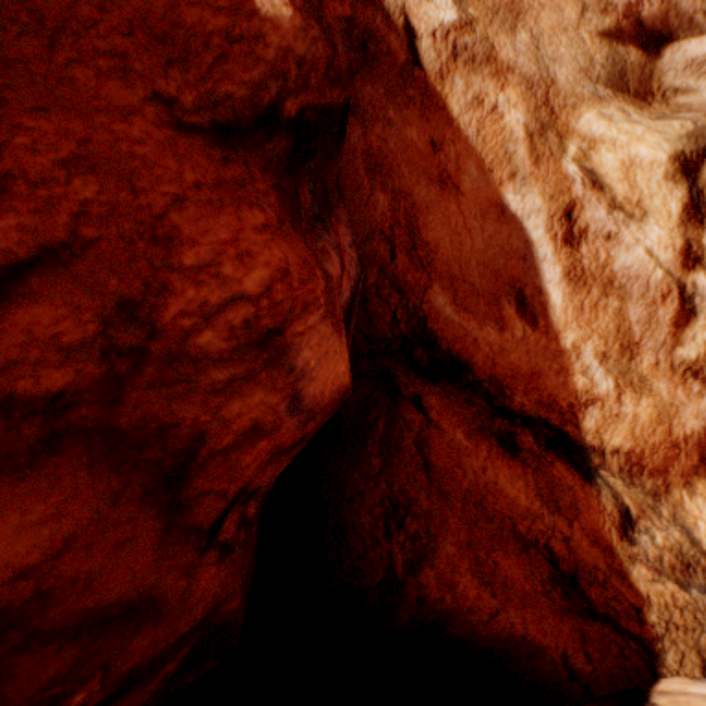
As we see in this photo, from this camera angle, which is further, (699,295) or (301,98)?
(699,295)

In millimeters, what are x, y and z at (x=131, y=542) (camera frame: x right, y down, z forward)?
(-1172, 1018, 3078)

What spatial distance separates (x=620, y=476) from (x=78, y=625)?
5.40m

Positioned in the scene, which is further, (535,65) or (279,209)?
(535,65)

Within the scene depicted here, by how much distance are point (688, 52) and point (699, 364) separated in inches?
142

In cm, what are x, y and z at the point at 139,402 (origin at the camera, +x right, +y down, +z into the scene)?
(-103, 25, 288)

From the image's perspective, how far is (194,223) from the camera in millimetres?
3043

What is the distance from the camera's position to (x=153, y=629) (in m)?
3.35

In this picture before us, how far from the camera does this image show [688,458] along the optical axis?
631 centimetres

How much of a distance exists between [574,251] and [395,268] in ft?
6.35

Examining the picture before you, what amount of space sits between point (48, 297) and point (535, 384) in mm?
4905

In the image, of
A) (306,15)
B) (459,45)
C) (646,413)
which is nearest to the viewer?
(306,15)

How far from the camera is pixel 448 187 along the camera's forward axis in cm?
651

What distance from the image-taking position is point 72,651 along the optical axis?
2.95 metres

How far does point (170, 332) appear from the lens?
2.90 metres

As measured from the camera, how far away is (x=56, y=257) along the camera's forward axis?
2.70m

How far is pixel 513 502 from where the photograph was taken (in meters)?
5.64

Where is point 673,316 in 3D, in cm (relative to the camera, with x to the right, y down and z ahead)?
(348, -37, 634)

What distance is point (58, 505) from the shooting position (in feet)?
8.93

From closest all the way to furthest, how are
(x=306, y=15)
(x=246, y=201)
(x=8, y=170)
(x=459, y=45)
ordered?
1. (x=8, y=170)
2. (x=246, y=201)
3. (x=306, y=15)
4. (x=459, y=45)

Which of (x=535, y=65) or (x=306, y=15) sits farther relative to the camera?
(x=535, y=65)

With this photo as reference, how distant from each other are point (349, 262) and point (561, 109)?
3.85 metres

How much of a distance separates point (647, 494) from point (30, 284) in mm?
6118
